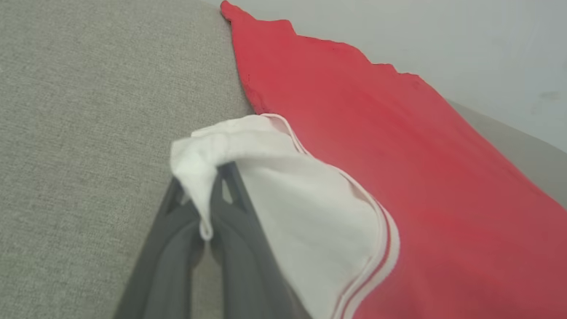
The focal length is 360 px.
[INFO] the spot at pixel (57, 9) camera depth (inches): 11.1
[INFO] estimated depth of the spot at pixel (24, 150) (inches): 7.5
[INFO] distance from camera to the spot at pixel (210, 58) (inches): 13.3
